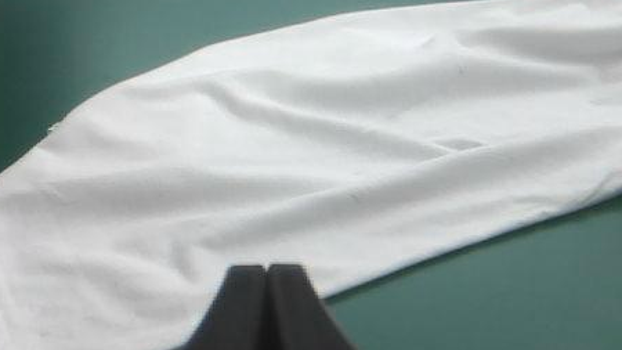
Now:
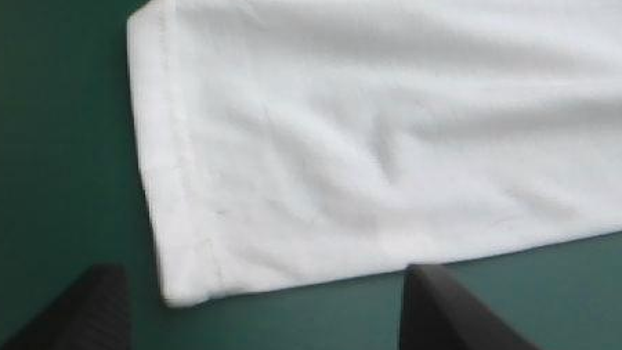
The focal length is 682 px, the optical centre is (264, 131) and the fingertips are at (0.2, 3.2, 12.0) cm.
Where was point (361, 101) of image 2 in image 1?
[157, 235]
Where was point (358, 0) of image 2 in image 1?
[141, 168]
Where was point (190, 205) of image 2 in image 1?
[13, 333]
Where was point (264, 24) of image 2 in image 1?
[66, 199]
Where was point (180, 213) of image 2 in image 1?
[4, 339]
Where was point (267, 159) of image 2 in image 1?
[82, 290]
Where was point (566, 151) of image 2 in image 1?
[324, 238]
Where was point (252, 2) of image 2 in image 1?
[53, 183]
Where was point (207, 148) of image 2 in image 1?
[26, 294]
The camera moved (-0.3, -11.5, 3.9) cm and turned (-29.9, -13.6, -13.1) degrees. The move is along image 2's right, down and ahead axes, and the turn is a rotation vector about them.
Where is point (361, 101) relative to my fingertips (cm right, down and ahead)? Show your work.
Same point in image 1: (157, 235)
Lens distortion: small
With the camera's turn undone = (157, 235) rotated by (29.9, 13.6, 13.1) degrees = (342, -141)
Shift in y = -141 - 101 = -242 px
Pixels from centre = -141 - 131 = -272 px
Depth = (focal length × move down - pixels from centre × move ahead) / shift = (682 × (-11.5) - (-272) × 3.9) / (-242) = (-7843 - (-1060.8)) / (-242) = -6782.2 / (-242) = 28.0 cm
Right of the camera = (x - centre x) × depth / focal length = (361 - 264) × 28.0 / 682 = 4.0 cm
Down from the camera = (y - centre y) × depth / focal length = (101 - 131) × 28.0 / 682 = -1.2 cm
From the fingertips = (right, down, depth) - fingertips = (4.0, -1.2, 28.0) - (0.2, 3.2, 12.0) = (3.8, -4.4, 16.0) cm
Would the fingertips close on that exact spot? no
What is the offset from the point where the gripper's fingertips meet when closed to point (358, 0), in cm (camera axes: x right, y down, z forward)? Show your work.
Same point in image 1: (141, 168)
Lens distortion: small
With the camera's turn undone = (141, 168) rotated by (29.9, 13.6, 13.1) degrees = (341, -223)
Shift in y = -223 - 0 = -223 px
Pixels from centre = -223 - 131 = -354 px
Depth = (focal length × move down - pixels from centre × move ahead) / shift = (682 × (-11.5) - (-354) × 3.9) / (-223) = (-7843 - (-1380.6)) / (-223) = -6462.4 / (-223) = 29.0 cm
Right of the camera = (x - centre x) × depth / focal length = (358 - 264) × 29.0 / 682 = 4.0 cm
Down from the camera = (y - centre y) × depth / focal length = (0 - 131) × 29.0 / 682 = -5.6 cm
From the fingertips = (right, down, depth) - fingertips = (4.0, -5.6, 29.0) - (0.2, 3.2, 12.0) = (3.8, -8.8, 17.0) cm
Would the fingertips close on that exact spot? no
